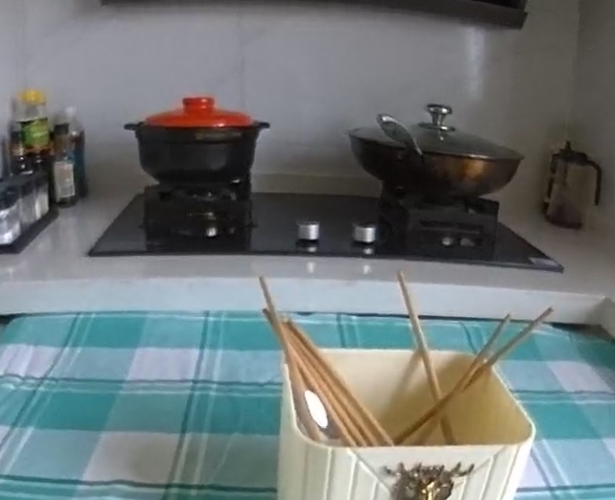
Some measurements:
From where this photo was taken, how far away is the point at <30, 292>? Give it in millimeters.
Roughly 753 millimetres

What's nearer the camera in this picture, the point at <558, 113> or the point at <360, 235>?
The point at <360, 235>

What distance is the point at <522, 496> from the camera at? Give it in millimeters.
Roughly 473 millimetres

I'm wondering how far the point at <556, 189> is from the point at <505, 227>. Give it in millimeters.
Roughly 249 millimetres

